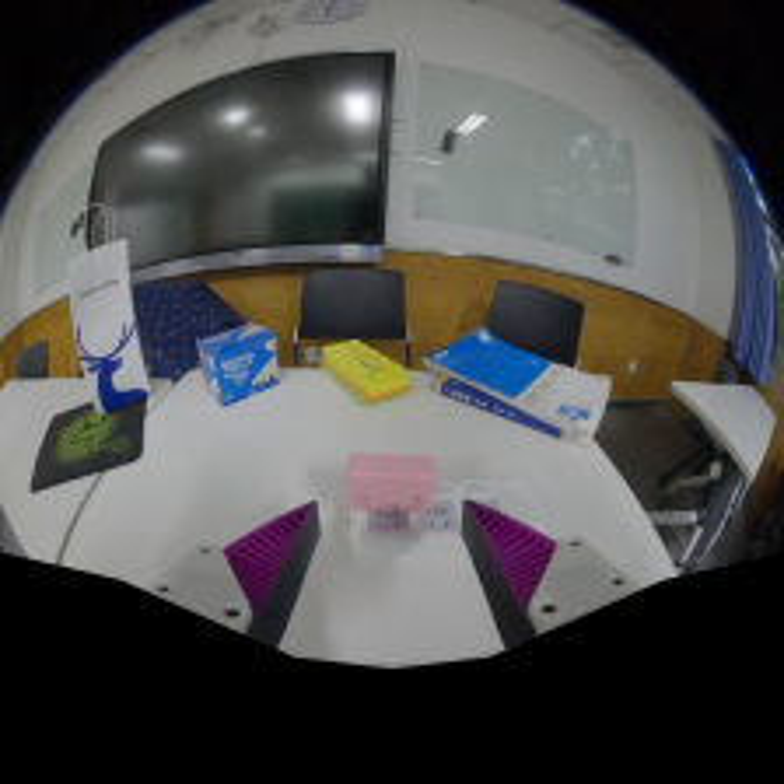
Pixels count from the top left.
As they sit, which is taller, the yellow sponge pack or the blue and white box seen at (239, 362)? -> The one that's taller is the blue and white box.
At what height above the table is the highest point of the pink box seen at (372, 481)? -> The top of the pink box seen at (372, 481) is 8.8 cm above the table.
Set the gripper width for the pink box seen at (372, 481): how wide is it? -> Edge to edge, the pink box seen at (372, 481) spans 6.3 cm.
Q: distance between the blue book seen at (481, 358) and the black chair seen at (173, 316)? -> A string stretched from the blue book seen at (481, 358) to the black chair seen at (173, 316) would measure 112.1 cm.
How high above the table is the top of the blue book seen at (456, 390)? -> Measured up from the table, the highest point of the blue book seen at (456, 390) is at 2.2 cm.
